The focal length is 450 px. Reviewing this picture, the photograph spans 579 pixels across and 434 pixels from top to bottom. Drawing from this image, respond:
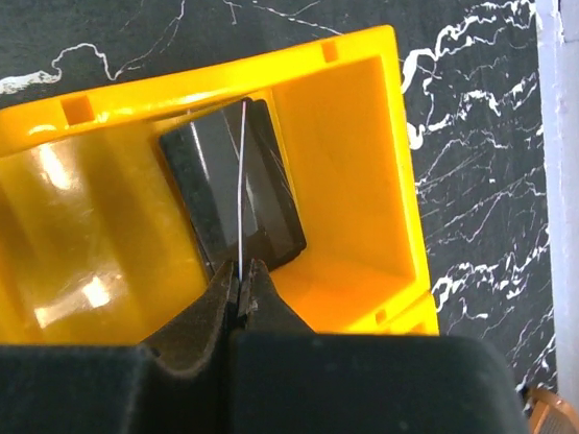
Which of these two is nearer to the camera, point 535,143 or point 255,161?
point 255,161

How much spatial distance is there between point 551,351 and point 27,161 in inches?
20.76

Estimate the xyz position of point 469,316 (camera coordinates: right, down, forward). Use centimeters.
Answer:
(15.1, 8.4, 38.9)

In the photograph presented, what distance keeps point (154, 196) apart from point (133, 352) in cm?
18.0

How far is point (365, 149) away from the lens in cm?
19.8

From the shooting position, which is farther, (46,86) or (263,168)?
(263,168)

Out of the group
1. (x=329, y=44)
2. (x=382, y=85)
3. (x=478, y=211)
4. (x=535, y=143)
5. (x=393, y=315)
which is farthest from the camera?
(x=535, y=143)

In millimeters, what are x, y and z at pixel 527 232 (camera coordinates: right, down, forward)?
(220, 14, 429)

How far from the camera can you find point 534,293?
0.454 m

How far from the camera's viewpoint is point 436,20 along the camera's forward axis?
1.034 ft

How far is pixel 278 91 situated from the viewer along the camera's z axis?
0.747ft

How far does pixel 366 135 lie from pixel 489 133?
221mm

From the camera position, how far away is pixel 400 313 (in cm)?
20.3

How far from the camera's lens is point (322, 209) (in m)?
0.237

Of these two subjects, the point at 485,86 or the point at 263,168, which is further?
the point at 485,86

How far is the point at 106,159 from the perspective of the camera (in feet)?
0.628

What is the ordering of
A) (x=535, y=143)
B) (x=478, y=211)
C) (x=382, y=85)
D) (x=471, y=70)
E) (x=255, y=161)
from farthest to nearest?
(x=535, y=143)
(x=478, y=211)
(x=471, y=70)
(x=255, y=161)
(x=382, y=85)

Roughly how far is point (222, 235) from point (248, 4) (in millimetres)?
117

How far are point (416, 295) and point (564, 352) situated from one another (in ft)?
1.351

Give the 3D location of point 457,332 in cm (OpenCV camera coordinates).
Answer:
(13.8, 9.5, 38.0)

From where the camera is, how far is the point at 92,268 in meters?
0.194

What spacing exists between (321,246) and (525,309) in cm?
29.8

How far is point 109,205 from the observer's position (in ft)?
0.638
